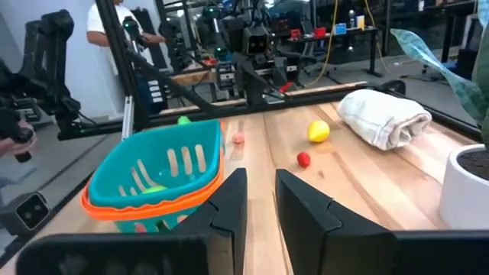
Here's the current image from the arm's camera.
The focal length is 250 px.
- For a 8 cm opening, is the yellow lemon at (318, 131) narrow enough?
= yes
